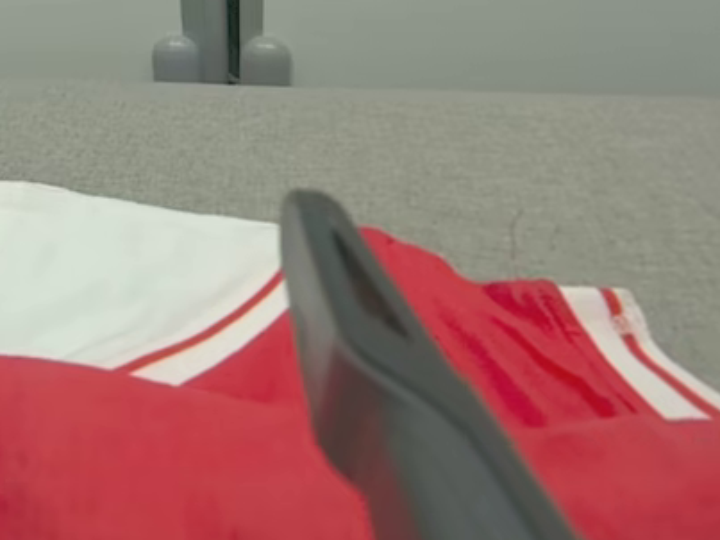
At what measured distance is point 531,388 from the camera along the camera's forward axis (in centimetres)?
24.9

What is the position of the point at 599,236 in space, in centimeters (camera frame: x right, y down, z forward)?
(7.5, -1.2, 31.4)

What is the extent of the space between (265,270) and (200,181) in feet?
0.202

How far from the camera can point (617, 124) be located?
1.239ft

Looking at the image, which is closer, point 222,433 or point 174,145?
point 222,433

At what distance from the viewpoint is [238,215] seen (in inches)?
11.96

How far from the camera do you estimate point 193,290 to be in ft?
0.877

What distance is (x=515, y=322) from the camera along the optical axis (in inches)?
10.41

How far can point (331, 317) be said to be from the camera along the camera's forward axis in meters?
0.088

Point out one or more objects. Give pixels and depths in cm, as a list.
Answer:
- shirt (86,530): 17.6 cm

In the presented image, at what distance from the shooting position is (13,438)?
190 millimetres

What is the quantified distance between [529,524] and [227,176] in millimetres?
266

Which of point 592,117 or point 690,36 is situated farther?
point 690,36

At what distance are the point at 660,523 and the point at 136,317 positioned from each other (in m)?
0.142

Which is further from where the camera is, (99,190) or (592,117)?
(592,117)

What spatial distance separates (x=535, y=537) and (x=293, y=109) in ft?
1.037

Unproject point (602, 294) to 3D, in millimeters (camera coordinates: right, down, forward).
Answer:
(67, 5, 278)

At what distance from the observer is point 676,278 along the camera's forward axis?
0.302 metres
